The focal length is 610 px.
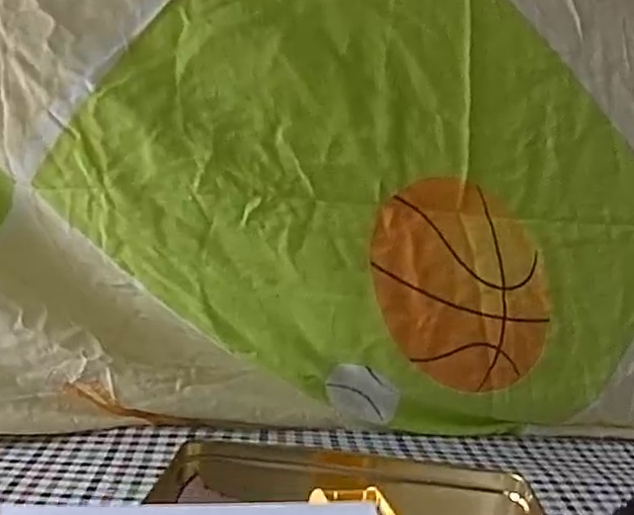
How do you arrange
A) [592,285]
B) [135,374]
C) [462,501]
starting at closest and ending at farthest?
[462,501]
[135,374]
[592,285]

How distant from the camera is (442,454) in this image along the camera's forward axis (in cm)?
44.6

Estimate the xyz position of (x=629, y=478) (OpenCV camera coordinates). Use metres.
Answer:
(0.268, 0.158, 0.431)

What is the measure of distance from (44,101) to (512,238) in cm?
34.6

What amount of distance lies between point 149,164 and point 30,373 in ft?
0.594

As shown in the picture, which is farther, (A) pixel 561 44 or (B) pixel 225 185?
(A) pixel 561 44

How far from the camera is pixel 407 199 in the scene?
1.412 feet

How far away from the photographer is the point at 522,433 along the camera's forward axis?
49.5 cm

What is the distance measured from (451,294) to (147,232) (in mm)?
222

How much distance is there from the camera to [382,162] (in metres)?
0.424

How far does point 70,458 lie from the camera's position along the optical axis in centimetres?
39.3

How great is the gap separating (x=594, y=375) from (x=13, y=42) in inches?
20.29

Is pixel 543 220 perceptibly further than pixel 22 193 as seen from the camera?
Yes

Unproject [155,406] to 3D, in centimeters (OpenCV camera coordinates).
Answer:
(-12.5, 11.4, 44.4)

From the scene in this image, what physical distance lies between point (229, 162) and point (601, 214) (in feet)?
0.973

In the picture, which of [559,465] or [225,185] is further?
[559,465]

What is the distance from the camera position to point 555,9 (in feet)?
1.447

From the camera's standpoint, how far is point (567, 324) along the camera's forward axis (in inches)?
18.33

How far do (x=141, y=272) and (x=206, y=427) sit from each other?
13.7 centimetres

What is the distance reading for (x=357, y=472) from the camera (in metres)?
0.315

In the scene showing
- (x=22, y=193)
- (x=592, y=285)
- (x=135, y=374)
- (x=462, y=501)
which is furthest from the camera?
(x=592, y=285)

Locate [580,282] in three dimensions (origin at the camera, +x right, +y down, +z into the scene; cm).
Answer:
(21.5, 0.7, 46.4)

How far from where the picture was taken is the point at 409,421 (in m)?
0.475
